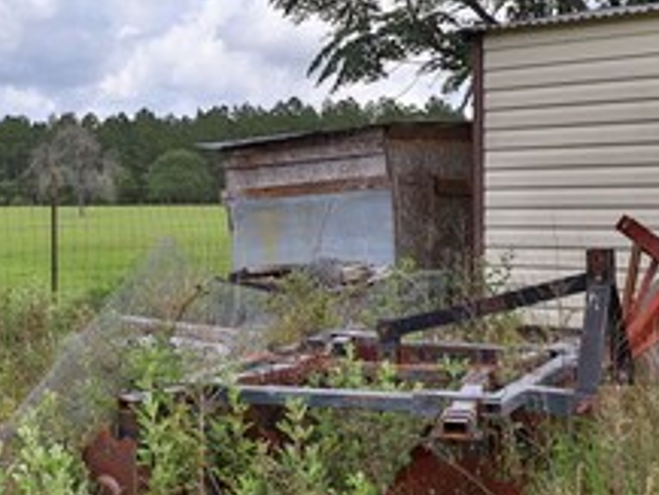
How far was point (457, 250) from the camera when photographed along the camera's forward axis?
1052cm

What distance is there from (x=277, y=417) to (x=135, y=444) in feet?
1.91

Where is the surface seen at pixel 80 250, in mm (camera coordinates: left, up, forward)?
(4883, -53, 22144)

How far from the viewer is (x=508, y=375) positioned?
527 centimetres

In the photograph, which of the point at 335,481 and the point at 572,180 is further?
the point at 572,180

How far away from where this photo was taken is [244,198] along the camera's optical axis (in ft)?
35.6

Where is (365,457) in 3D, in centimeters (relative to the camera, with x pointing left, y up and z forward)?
(-14, -81, 442)

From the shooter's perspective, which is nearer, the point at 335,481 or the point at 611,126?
the point at 335,481

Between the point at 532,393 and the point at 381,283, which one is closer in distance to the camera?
the point at 532,393

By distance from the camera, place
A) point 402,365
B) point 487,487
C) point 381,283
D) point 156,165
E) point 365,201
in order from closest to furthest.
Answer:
1. point 487,487
2. point 402,365
3. point 381,283
4. point 365,201
5. point 156,165

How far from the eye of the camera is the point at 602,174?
917cm

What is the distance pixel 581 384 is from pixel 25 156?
62.3 m

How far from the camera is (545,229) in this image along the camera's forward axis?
9436 mm

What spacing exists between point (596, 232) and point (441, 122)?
1.94m

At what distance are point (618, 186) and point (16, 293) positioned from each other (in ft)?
15.3

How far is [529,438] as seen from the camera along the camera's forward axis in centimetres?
447

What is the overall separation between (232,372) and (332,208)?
569cm

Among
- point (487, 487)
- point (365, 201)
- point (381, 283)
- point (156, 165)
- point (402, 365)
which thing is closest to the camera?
point (487, 487)

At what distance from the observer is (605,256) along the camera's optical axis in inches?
192

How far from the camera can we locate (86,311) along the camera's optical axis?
8607 mm

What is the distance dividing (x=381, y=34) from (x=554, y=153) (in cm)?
793

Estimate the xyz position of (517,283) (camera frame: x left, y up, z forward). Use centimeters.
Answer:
(-149, -31, 945)

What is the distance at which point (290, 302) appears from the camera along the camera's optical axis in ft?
24.1
